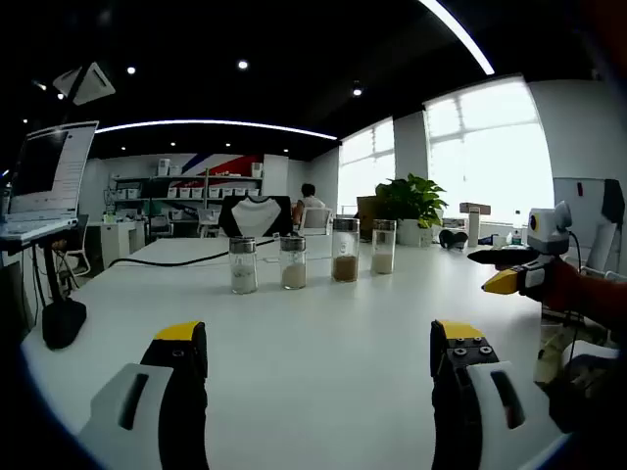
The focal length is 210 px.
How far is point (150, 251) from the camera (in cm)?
53.7
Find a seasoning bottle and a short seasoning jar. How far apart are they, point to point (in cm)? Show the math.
Seasoning bottle: pixel (345, 250), depth ≈ 38.8 cm
Short seasoning jar: pixel (292, 259), depth ≈ 34.0 cm
Difference in the image plane ≈ 9.5 cm
Depth difference = 38.8 − 34.0 = 4.8 cm
Distance = √(difference in the image plane² + depth difference²) = √(9.5² + 4.8²) = 10.6 cm
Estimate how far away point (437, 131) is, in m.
2.274
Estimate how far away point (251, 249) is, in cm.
30.8
